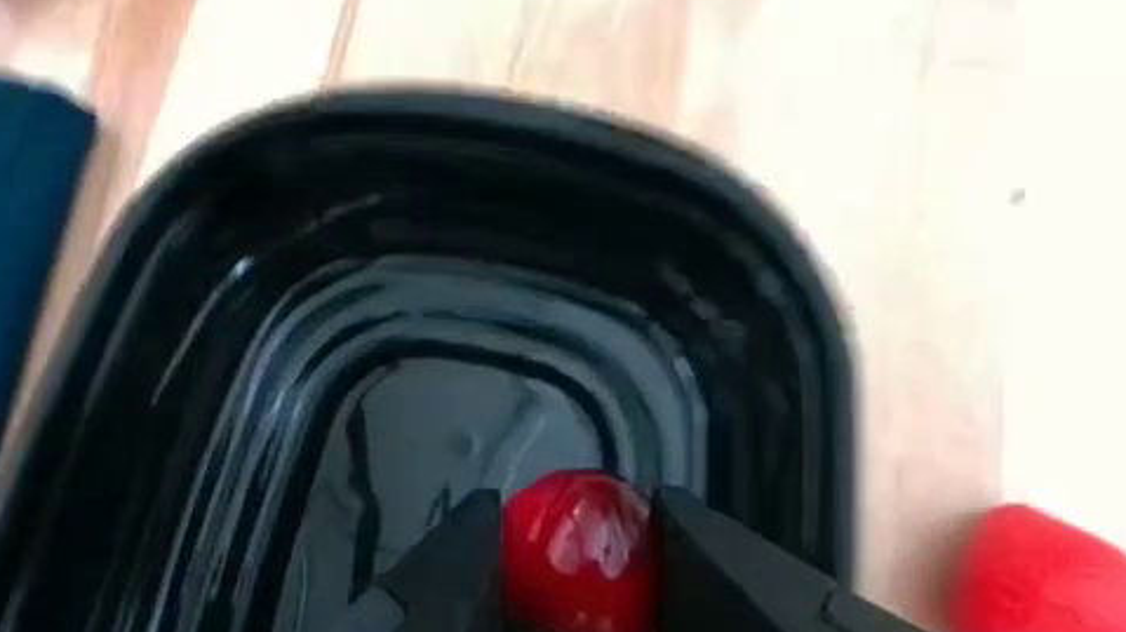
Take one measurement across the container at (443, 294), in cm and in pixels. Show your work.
Real size ≈ 15.5 cm
Opposite edges: (27, 425), (828, 297)
Size in the image = sqrt((828 - 27)^2 + (425 - 297)^2) = 811 px
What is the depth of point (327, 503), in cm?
18.6
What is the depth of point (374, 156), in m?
0.16
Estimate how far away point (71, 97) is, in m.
0.20
